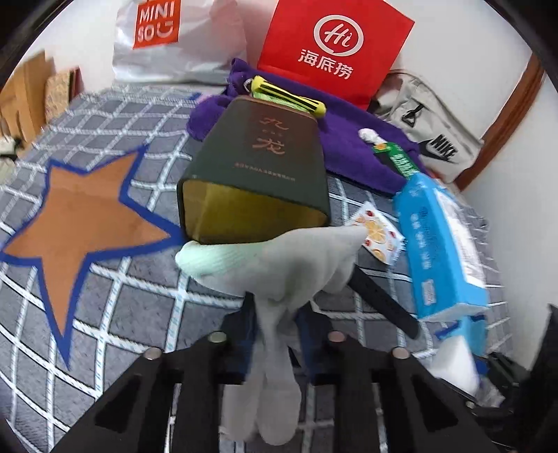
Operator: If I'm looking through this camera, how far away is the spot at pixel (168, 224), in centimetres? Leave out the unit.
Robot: 13.7
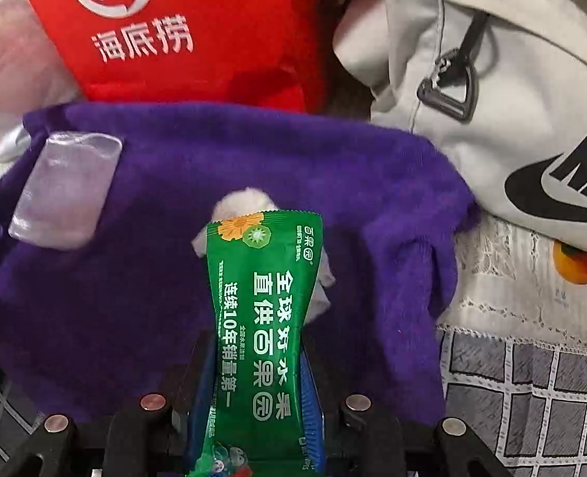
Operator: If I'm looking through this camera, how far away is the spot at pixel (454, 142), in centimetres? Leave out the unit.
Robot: 16.1
